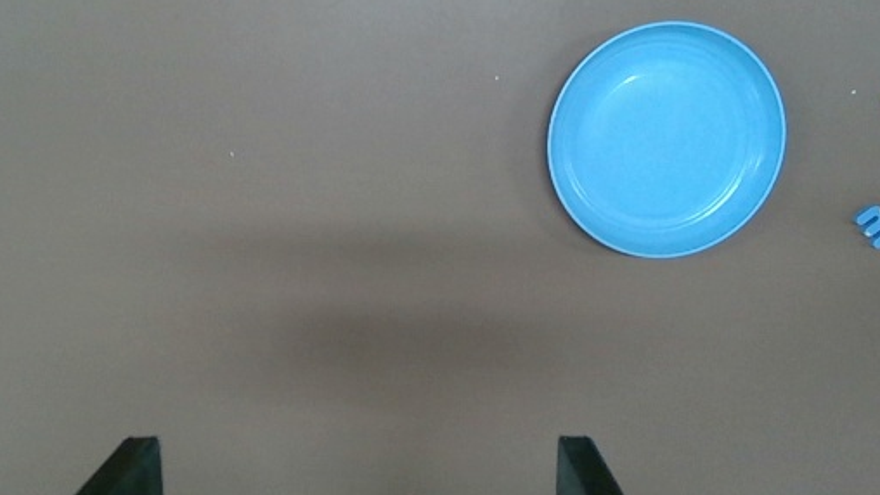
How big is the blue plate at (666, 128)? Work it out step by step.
Real size ≈ 19.5 cm
Edge pixels: (548, 140), (785, 140)
Size in the image = 785 − 548 = 237 px
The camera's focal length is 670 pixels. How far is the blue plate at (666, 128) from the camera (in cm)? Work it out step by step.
Distance from the camera = focal length × real size ÷ size in the image = 670 × 19.5 ÷ 237 = 55.1 cm
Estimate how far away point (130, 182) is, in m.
0.59
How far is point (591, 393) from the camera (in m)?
0.62
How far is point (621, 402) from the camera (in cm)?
62.1
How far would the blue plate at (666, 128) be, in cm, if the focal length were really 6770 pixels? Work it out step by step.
Distance from the camera = focal length × real size ÷ size in the image = 6770 × 19.5 ÷ 237 = 557.0 cm
